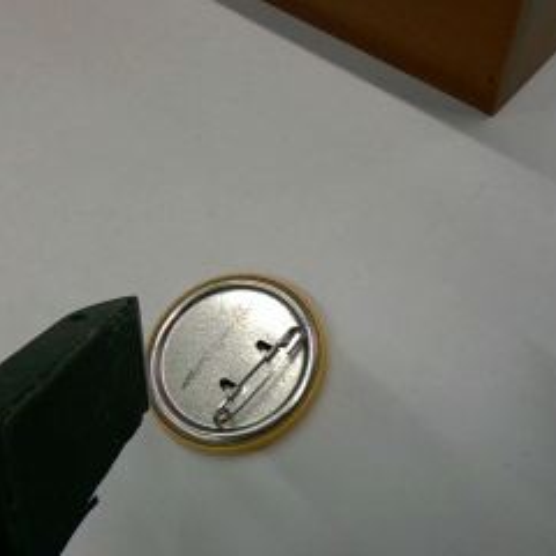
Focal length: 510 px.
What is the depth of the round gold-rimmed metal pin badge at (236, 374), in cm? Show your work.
True span: about 4.3 cm
Opposite edges: (236, 276), (236, 450)
Span in the image = 450 - 276 = 174 px
Distance = focal length * true span / span in the image = 510 * 4.3 / 174 = 12.6 cm
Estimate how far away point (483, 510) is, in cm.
10.3
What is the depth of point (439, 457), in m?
0.11
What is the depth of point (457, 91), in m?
0.15
